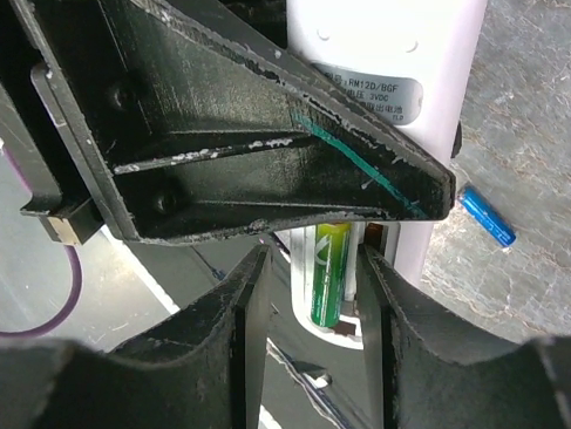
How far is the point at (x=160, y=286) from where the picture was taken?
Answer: The depth is 15.7 in.
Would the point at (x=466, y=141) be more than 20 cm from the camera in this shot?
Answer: Yep.
